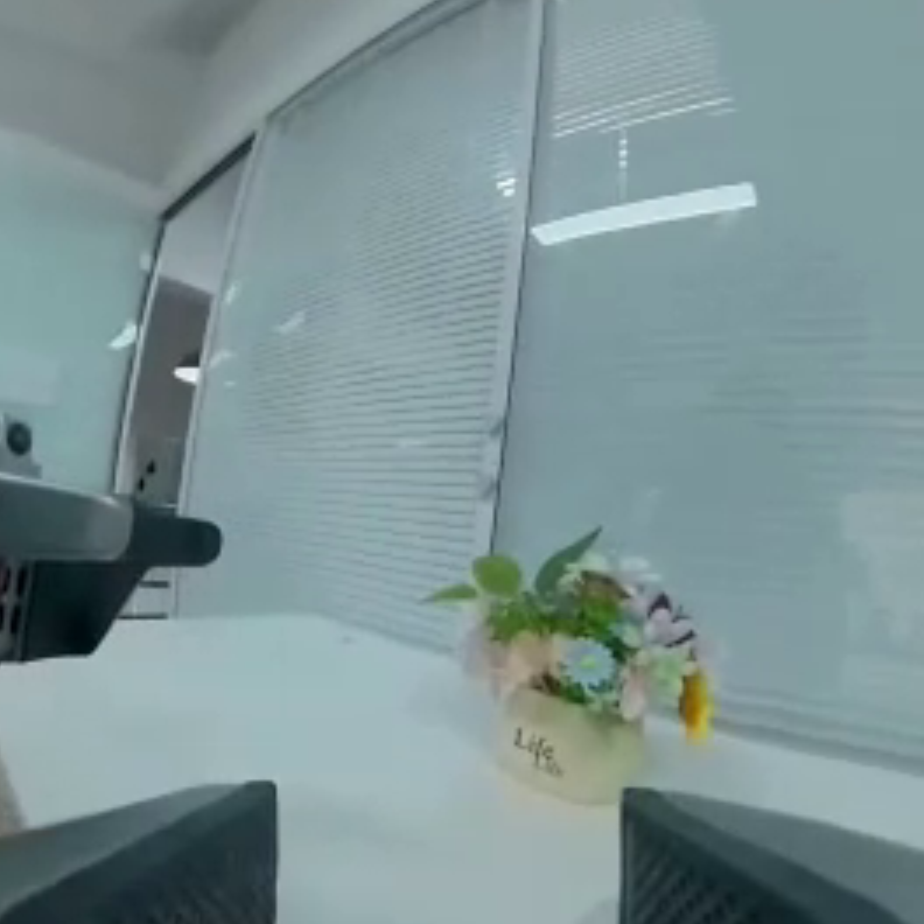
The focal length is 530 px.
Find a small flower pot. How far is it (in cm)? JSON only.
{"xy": [582, 757], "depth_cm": 37.0}
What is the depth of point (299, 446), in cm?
113.4
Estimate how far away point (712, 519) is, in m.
0.600
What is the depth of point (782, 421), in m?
0.554
